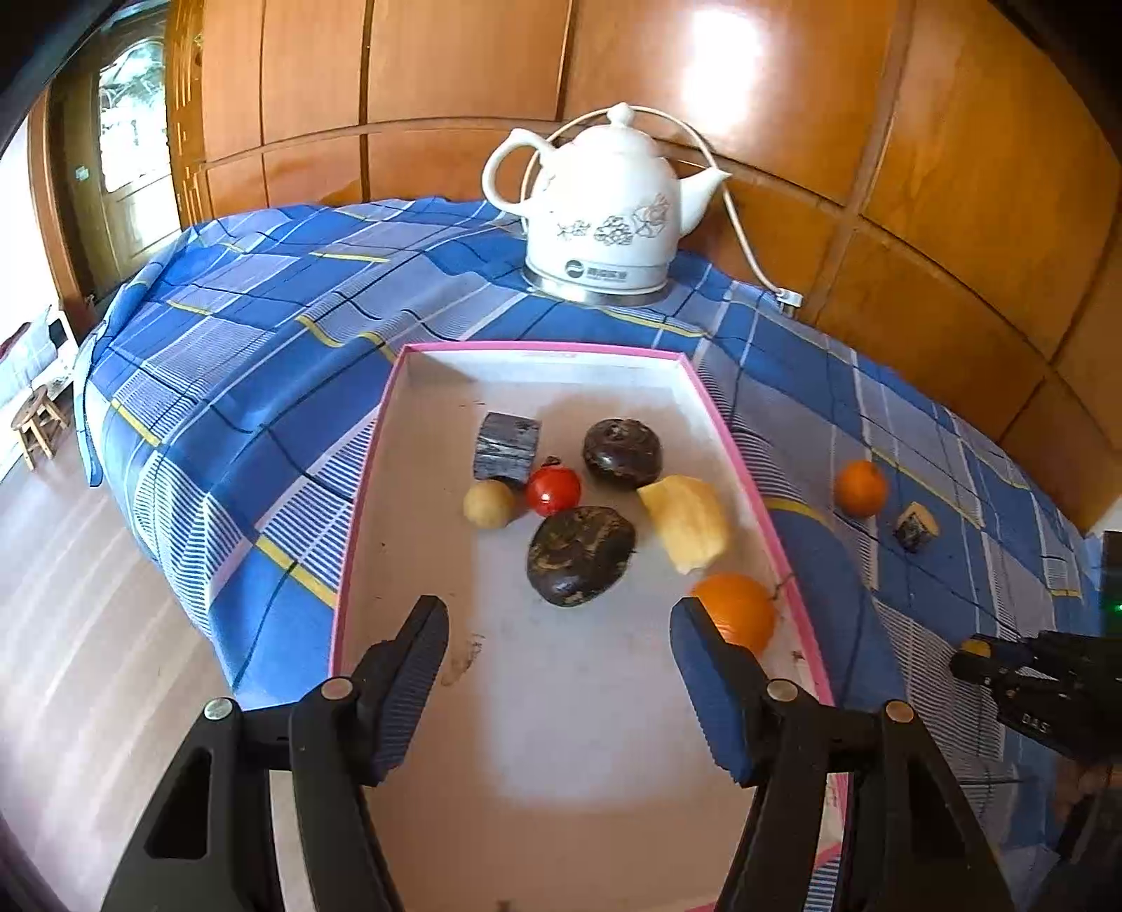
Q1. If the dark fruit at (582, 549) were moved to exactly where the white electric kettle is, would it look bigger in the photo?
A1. no

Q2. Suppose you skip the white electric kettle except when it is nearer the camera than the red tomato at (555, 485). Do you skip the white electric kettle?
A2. yes

